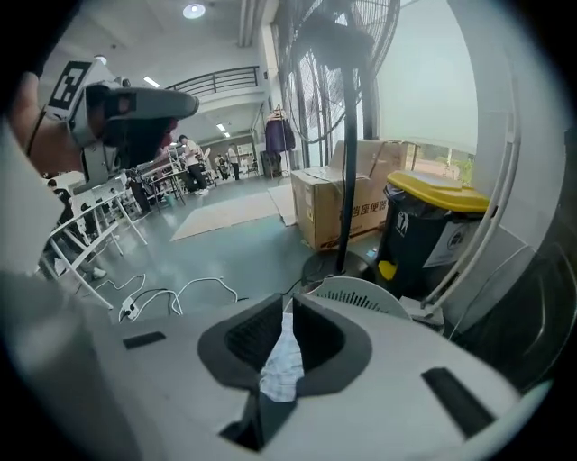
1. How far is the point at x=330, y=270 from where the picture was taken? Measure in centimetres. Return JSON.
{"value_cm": 72.2}
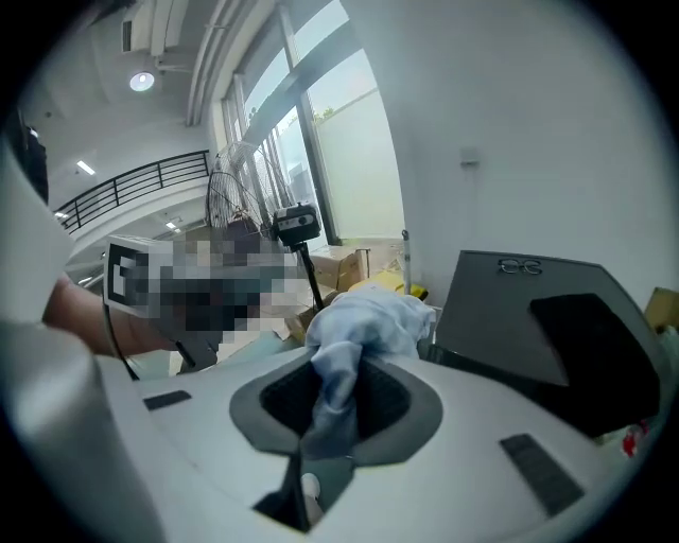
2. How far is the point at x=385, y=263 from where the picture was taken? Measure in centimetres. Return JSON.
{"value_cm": 146.6}
